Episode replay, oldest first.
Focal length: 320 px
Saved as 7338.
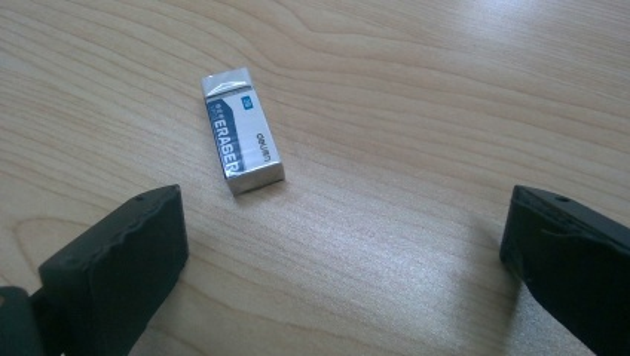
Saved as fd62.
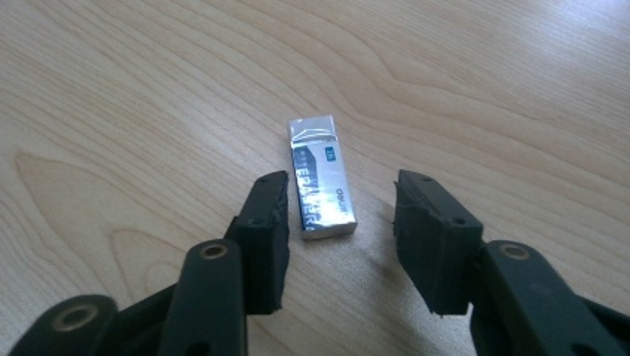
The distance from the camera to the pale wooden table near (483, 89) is 14 centimetres.
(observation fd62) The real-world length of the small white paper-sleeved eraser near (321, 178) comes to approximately 4 centimetres.
